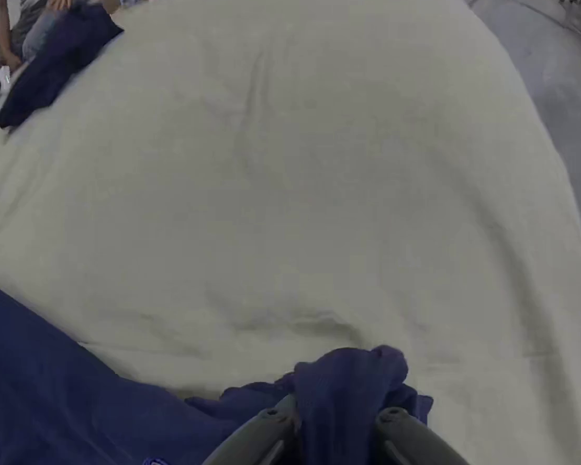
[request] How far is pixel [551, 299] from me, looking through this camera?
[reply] Approx. 174 mm
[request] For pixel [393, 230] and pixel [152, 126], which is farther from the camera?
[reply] Pixel [152, 126]
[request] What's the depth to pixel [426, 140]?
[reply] Approx. 253 mm
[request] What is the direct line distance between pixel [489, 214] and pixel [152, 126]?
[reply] Approx. 348 mm
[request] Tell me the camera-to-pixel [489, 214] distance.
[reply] Approx. 213 mm
